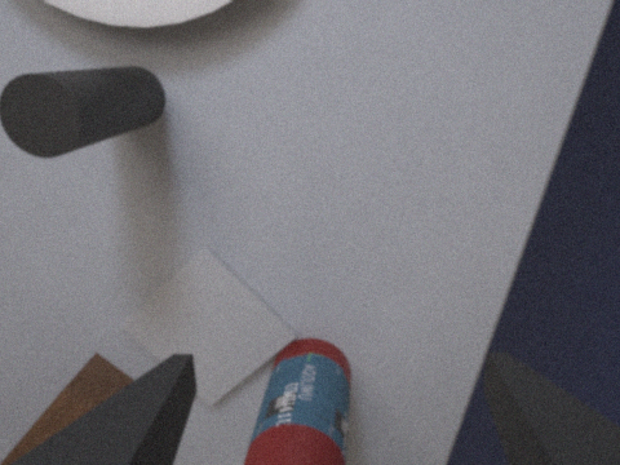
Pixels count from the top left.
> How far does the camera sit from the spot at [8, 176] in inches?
10.7 inches
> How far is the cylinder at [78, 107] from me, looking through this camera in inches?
7.0 inches
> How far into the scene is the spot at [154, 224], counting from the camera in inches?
10.7 inches
